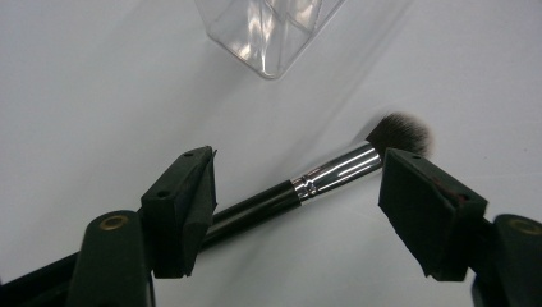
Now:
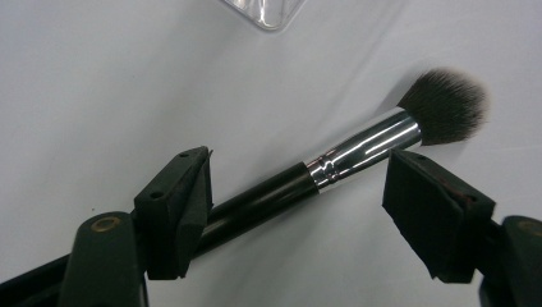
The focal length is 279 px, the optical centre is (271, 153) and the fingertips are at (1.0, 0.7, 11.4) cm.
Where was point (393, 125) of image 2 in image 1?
[360, 155]
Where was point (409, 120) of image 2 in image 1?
[373, 151]
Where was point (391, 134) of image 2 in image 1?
[358, 162]
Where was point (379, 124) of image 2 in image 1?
[349, 153]
